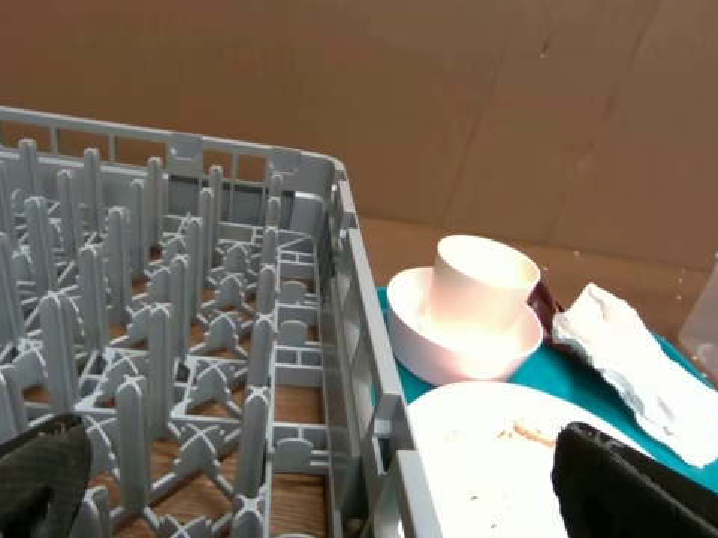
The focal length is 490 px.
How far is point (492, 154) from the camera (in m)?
0.58
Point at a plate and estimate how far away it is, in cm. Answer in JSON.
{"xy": [488, 465], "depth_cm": 29.6}
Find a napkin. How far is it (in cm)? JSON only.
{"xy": [679, 410], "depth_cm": 35.2}
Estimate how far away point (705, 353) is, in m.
0.45
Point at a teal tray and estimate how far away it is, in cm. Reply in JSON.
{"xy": [551, 374], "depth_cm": 39.5}
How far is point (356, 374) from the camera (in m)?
0.25
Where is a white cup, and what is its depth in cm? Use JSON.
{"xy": [483, 259], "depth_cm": 37.2}
